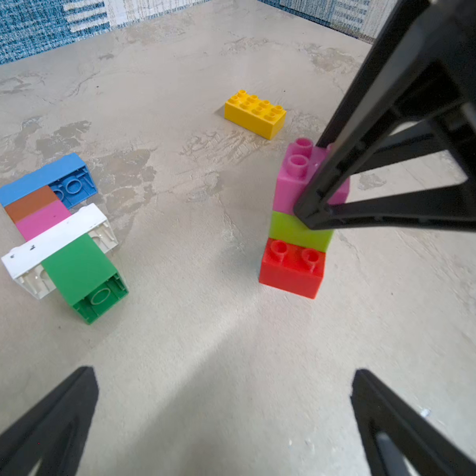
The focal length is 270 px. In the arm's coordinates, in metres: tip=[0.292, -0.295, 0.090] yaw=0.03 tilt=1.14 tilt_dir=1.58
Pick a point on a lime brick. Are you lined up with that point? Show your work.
Lime brick: pixel (288, 230)
Going straight down, the gripper lands at: (222, 408)
Gap right in the picture ≈ 0.034 m
Gap up in the picture ≈ 0.072 m
Picture right, in the arm's axes = (cos(yaw), sin(yaw)) = (cos(0.03), sin(0.03)) = (1.000, 0.030)
Picture up, in the arm's axes = (-sin(yaw), cos(yaw)) = (-0.030, 1.000)
Move = gap right · picture right + gap up · picture up = 0.034 · (1.000, 0.030) + 0.072 · (-0.030, 1.000) = (0.032, 0.073) m
Target = tip + move = (0.292, -0.295) + (0.032, 0.073) = (0.324, -0.222) m
Distance to move = √(0.032² + 0.073²) = 0.080 m
Lined up (within 0.02 m)? 0.080 ≥ 0.02, so no
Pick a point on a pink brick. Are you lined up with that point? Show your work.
Pink brick: pixel (52, 214)
Going straight down, the gripper lands at: (222, 408)
Gap right in the picture ≈ -0.117 m
Gap up in the picture ≈ 0.103 m
Picture right, in the arm's axes = (cos(yaw), sin(yaw)) = (cos(0.03), sin(0.03)) = (1.000, 0.030)
Picture up, in the arm's axes = (-sin(yaw), cos(yaw)) = (-0.030, 1.000)
Move = gap right · picture right + gap up · picture up = -0.117 · (1.000, 0.030) + 0.103 · (-0.030, 1.000) = (-0.120, 0.099) m
Target = tip + move = (0.292, -0.295) + (-0.120, 0.099) = (0.172, -0.196) m
Distance to move = √((-0.120)² + 0.099²) = 0.156 m
Lined up (within 0.02 m)? 0.156 ≥ 0.02, so no
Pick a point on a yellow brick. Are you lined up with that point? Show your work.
Yellow brick: pixel (251, 113)
Going straight down, the gripper lands at: (222, 408)
Gap right in the picture ≈ 0.031 m
Gap up in the picture ≈ 0.257 m
Picture right, in the arm's axes = (cos(yaw), sin(yaw)) = (cos(0.03), sin(0.03)) = (1.000, 0.030)
Picture up, in the arm's axes = (-sin(yaw), cos(yaw)) = (-0.030, 1.000)
Move = gap right · picture right + gap up · picture up = 0.031 · (1.000, 0.030) + 0.257 · (-0.030, 1.000) = (0.023, 0.258) m
Target = tip + move = (0.292, -0.295) + (0.023, 0.258) = (0.315, -0.037) m
Distance to move = √(0.023² + 0.258²) = 0.259 m
Lined up (within 0.02 m)? 0.259 ≥ 0.02, so no
